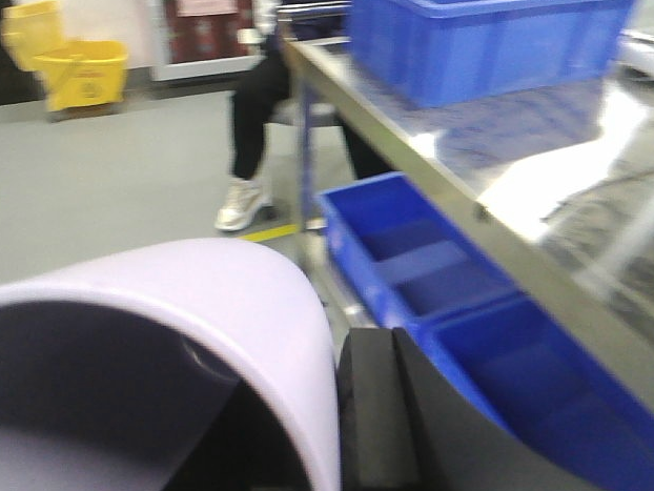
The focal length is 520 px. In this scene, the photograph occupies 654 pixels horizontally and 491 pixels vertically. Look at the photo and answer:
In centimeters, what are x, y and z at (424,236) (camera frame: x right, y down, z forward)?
(26.0, -2.6, 138.9)

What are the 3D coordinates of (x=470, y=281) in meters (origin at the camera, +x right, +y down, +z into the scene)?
(0.345, 0.085, 1.256)

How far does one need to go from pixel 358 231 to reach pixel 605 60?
0.665 meters

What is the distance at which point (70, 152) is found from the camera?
98.47 inches

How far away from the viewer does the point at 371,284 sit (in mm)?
1103

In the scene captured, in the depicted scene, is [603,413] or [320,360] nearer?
[320,360]

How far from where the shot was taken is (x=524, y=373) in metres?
1.040

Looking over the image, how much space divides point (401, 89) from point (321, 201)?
401 millimetres

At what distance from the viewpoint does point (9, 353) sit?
107 millimetres

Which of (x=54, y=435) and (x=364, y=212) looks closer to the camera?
(x=54, y=435)

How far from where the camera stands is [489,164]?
70.0 centimetres

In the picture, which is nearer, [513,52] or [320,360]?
[320,360]

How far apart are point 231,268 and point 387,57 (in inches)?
34.12

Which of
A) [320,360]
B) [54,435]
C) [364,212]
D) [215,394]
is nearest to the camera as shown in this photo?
[320,360]

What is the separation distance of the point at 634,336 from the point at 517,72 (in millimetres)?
563

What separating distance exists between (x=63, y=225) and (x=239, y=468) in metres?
2.208

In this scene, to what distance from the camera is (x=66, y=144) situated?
8.416ft

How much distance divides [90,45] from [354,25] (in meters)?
2.364

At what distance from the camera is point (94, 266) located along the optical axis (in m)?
0.092

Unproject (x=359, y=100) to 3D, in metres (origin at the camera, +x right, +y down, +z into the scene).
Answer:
(0.053, -0.240, 0.849)

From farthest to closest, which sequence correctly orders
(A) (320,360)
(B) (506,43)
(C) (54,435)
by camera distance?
1. (B) (506,43)
2. (C) (54,435)
3. (A) (320,360)

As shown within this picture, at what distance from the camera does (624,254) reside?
56.0 cm

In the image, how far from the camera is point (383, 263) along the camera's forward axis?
129.4cm
